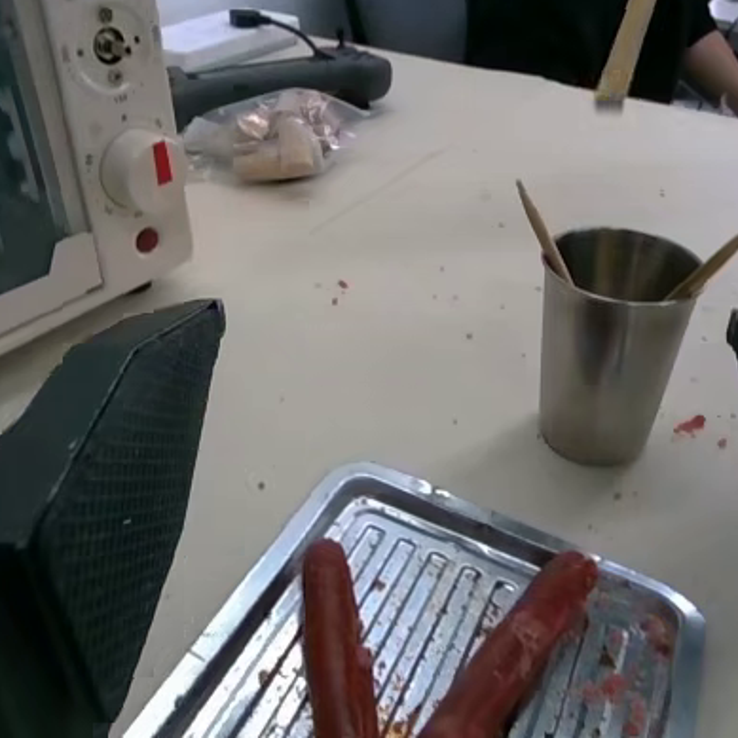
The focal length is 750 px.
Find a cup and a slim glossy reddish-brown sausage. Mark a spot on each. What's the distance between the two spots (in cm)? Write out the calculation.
Cup: pixel (609, 331), depth ≈ 27.3 cm
Slim glossy reddish-brown sausage: pixel (505, 666), depth ≈ 21.6 cm
Difference in the image plane ≈ 10.5 cm
Depth difference = 27.3 − 21.6 = 5.7 cm
Total distance = √(difference in the image plane² + depth difference²) = √(10.5² + 5.7²) = 11.9 cm
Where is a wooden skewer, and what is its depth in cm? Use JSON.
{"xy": [702, 274], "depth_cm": 27.2}
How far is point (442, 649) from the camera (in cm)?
22.7
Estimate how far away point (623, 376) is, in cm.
28.4
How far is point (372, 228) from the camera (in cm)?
48.7
